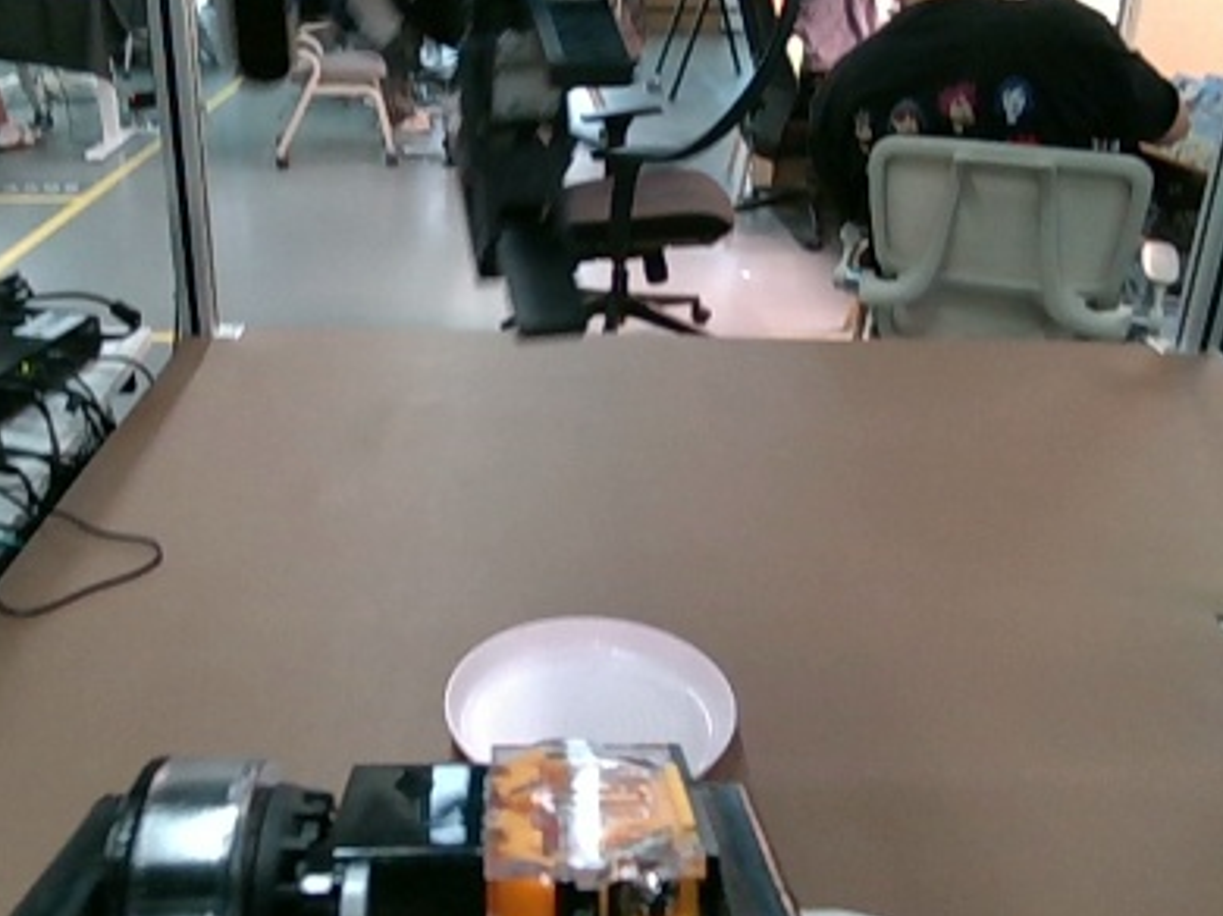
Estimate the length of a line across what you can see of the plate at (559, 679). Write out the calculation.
Actual size ≈ 18.7 cm
Opposite edges: (450, 683), (732, 699)
Size in the image = √((732 - 450)² + (699 - 683)²) = 282 px
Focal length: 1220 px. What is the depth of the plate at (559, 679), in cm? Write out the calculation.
Distance = focal length · actual size / size in the image = 1220 · 18.7 / 282 = 80.9 cm
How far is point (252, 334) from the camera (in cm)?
153.8
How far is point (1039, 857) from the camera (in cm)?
69.3
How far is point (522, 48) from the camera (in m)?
0.41
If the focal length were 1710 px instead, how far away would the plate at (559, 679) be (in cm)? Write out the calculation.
Distance = focal length · actual size / size in the image = 1710 · 18.7 / 282 = 113.4 cm
